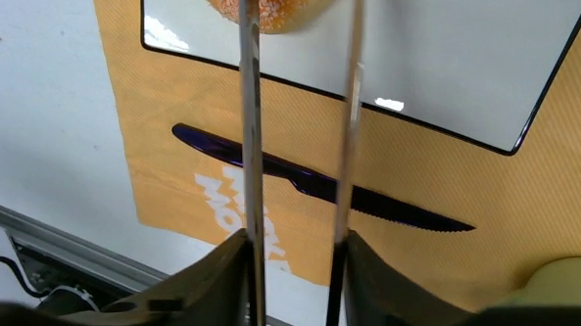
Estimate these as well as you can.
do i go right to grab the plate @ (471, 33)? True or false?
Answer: True
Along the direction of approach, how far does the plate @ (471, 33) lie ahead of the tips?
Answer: ~0.08 m
